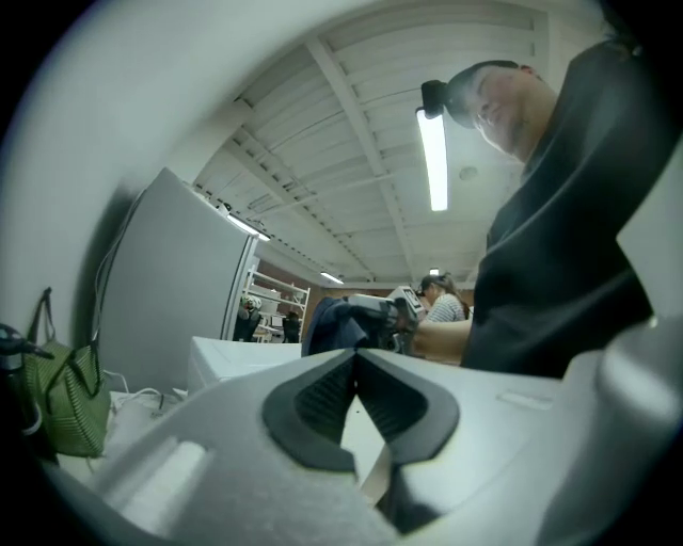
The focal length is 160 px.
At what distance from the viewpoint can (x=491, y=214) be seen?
80.47 inches

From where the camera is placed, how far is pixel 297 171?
1972 mm

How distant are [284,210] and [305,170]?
107.1cm

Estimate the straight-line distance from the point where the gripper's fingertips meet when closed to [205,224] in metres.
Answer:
0.73

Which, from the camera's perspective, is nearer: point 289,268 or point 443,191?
point 443,191

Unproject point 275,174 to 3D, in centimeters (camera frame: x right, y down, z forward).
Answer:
(-102.3, -136.9, 203.2)

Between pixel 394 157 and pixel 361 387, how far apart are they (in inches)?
82.75

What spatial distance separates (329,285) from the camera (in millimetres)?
4655

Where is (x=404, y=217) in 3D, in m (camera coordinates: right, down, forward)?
(0.994, -0.866, 2.553)

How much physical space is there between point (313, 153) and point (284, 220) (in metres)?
1.70

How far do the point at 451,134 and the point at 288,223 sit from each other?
3.06 m

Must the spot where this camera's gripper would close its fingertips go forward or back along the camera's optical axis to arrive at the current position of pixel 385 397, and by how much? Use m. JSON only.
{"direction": "back", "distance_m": 0.039}

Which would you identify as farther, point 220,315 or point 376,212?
point 376,212

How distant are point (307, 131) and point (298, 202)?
1045 millimetres

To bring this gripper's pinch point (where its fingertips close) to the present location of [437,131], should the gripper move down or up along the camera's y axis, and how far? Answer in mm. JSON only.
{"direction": "up", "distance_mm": 1058}

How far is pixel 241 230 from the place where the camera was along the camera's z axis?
0.69 meters

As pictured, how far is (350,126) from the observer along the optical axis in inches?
52.70

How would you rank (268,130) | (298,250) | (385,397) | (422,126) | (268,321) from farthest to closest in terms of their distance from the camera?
(298,250), (268,321), (268,130), (422,126), (385,397)

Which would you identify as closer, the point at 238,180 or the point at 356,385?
the point at 356,385

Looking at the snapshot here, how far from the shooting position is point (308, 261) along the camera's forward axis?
4.49 metres

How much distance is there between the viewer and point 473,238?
8.846 feet

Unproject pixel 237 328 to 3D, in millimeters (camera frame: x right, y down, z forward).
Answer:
(-1342, 754, 1690)

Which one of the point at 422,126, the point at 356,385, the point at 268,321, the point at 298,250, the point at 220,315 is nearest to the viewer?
the point at 356,385

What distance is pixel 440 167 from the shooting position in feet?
3.85

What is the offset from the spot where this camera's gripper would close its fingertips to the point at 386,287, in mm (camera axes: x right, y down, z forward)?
(1185, 513, 4482)

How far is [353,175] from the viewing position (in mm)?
1969

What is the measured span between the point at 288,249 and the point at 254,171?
2501 millimetres
